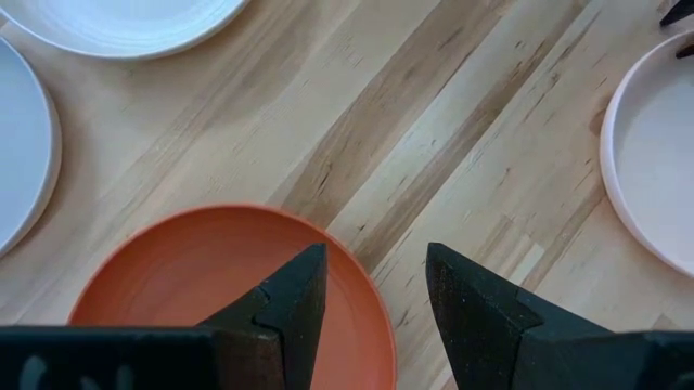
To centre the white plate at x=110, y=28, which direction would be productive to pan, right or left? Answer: Left
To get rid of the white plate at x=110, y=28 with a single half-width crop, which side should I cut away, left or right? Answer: Left
